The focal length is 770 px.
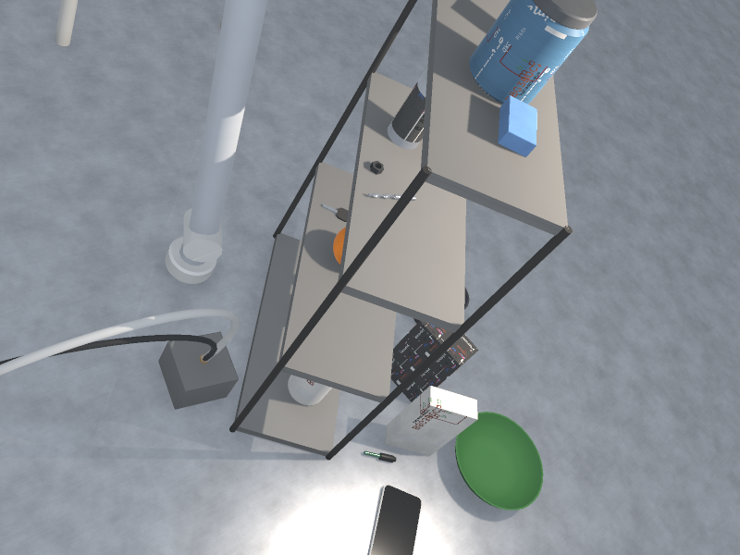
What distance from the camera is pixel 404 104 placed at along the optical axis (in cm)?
106.2

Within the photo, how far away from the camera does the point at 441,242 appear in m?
1.02

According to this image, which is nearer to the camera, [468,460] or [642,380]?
[468,460]

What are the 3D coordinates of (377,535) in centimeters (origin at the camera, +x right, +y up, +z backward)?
(1.3, -41.0, -122.7)

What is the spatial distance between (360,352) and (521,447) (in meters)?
0.47

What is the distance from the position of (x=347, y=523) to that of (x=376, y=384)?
264 mm

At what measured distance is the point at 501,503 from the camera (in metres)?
1.35

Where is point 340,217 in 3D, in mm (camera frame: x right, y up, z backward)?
(-48, 98, -1262)

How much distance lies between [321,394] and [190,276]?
1.001 feet

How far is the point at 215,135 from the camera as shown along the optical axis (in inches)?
42.35

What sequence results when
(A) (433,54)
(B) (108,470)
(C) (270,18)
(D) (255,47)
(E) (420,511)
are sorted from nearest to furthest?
(A) (433,54) → (D) (255,47) → (B) (108,470) → (E) (420,511) → (C) (270,18)

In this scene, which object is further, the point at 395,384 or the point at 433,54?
the point at 395,384

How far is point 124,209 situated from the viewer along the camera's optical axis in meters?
1.37

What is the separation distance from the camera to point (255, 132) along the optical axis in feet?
5.30

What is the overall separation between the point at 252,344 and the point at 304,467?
0.23 m

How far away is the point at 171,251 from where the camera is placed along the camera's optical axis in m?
1.32

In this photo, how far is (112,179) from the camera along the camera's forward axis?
1.39 meters
